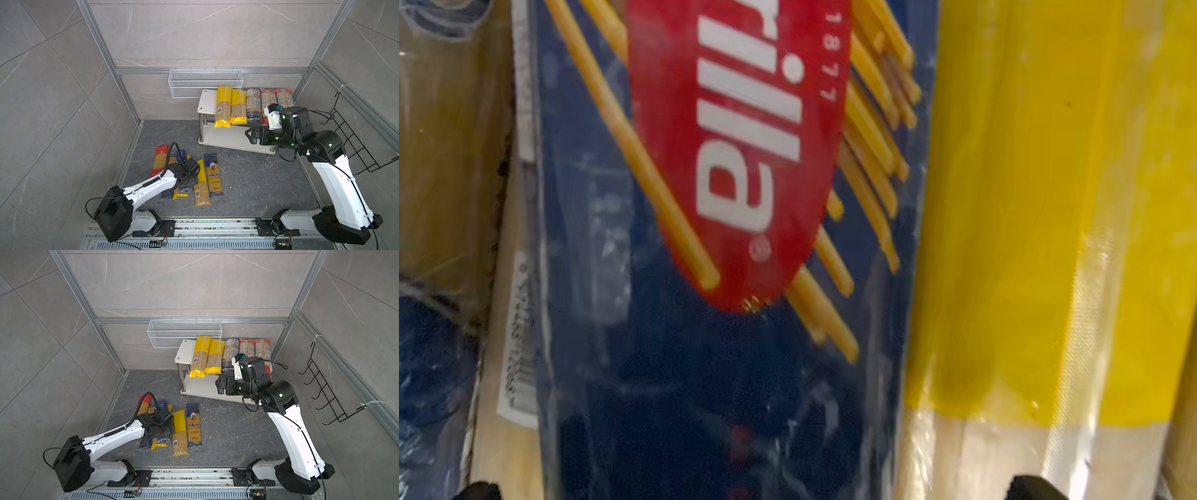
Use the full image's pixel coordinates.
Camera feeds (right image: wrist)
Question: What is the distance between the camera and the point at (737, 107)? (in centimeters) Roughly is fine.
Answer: I'd estimate 7 cm.

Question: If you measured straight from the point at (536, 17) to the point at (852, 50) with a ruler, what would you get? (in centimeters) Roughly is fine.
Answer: Estimated: 5 cm.

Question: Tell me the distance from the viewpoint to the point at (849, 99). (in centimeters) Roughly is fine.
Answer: The camera is 8 cm from the point at (849, 99).

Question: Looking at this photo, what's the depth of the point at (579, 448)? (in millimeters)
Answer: 81 mm from the camera.

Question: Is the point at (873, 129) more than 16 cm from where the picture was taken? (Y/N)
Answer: N

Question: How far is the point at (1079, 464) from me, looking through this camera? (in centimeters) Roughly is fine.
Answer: About 14 cm from the camera.

